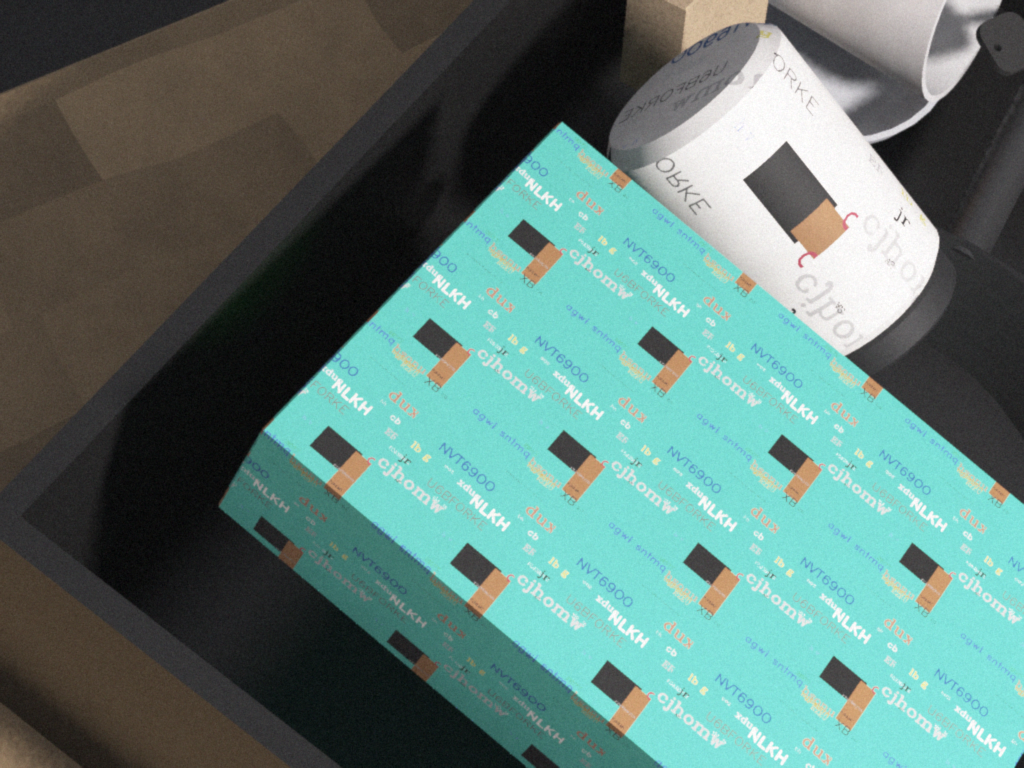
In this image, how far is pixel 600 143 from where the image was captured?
1179mm

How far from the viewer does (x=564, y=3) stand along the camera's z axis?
3.581 feet

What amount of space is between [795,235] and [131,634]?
31.3 cm

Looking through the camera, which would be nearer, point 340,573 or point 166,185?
point 340,573

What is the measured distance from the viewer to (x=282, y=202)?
940 millimetres

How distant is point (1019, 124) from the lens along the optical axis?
1.126 meters

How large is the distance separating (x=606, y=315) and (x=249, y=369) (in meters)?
0.183

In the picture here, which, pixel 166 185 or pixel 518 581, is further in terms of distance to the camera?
pixel 166 185

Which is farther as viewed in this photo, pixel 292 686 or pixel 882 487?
pixel 292 686

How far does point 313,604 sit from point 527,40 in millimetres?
257

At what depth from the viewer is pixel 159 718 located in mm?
896

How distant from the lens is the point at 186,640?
1.034m

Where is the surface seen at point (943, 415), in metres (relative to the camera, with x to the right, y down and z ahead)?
(0.187, 0.014, 1.090)

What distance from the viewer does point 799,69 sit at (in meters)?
0.993

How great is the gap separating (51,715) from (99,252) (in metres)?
0.227

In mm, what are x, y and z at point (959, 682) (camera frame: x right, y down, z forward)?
(158, 106, 888)

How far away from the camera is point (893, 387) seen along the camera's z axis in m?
1.093

